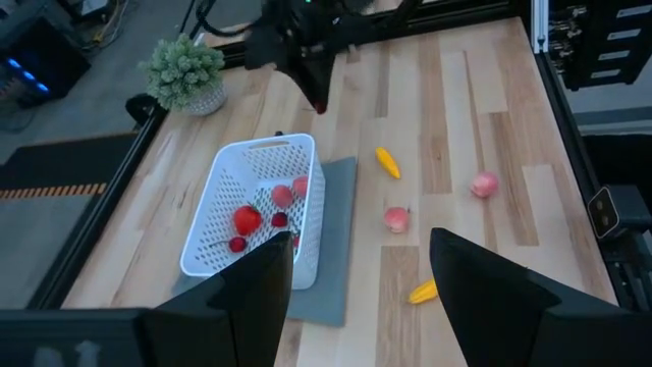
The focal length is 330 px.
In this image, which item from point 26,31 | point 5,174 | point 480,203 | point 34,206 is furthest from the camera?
point 26,31

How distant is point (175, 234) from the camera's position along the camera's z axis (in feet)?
1.721

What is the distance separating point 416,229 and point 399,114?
0.208 metres

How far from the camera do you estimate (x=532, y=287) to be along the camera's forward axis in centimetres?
6.5

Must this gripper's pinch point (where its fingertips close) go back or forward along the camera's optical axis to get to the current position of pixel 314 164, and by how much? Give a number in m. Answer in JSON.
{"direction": "forward", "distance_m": 0.308}

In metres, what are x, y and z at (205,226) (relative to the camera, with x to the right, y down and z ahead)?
(-0.161, 0.052, 0.427)

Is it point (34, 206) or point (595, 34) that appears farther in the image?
point (34, 206)

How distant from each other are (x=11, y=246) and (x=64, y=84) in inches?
68.87

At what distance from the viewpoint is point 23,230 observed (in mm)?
2075

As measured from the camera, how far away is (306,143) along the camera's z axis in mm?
447

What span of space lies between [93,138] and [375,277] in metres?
2.830

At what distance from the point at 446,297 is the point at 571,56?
762 mm

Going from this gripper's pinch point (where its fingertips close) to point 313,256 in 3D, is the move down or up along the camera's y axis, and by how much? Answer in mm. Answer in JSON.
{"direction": "down", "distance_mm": 65}

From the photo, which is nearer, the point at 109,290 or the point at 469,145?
the point at 469,145

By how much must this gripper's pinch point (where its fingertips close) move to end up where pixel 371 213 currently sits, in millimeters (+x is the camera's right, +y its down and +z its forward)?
(47, 17, 338)

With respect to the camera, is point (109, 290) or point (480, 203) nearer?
point (480, 203)

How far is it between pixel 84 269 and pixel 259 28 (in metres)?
0.483

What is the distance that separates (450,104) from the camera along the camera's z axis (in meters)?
0.516

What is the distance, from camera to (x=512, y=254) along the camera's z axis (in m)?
0.367

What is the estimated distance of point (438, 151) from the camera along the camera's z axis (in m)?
0.473

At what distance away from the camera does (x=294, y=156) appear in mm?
475

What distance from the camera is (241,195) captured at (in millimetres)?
508

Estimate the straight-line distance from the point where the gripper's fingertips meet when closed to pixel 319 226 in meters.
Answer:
0.323

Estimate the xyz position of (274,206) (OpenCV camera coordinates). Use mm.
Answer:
(-82, 29, 493)

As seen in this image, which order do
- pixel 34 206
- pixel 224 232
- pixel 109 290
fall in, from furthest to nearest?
pixel 34 206 → pixel 109 290 → pixel 224 232

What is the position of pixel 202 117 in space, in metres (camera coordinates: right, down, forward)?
(-0.265, -0.143, 0.685)

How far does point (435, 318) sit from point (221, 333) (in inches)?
13.65
